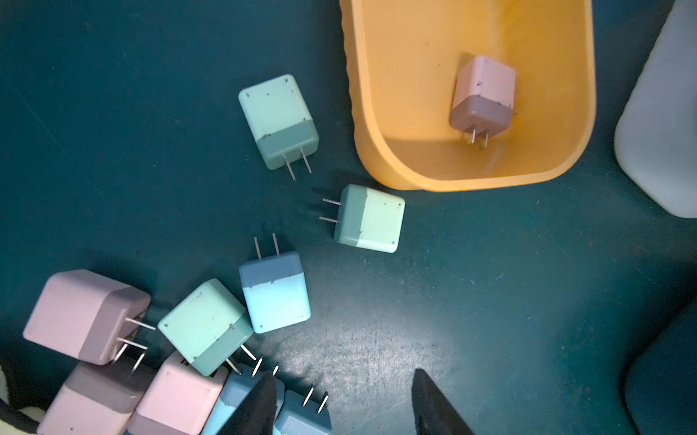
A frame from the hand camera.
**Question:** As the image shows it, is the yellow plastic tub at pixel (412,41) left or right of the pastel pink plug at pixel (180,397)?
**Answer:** right

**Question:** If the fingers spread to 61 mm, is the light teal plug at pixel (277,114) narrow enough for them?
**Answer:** yes

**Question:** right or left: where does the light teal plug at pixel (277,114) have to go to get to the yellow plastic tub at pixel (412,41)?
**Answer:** right

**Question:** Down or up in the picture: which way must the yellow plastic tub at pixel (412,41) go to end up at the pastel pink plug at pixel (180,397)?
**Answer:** down

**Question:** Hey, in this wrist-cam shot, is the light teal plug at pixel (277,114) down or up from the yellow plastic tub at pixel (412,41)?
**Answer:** down

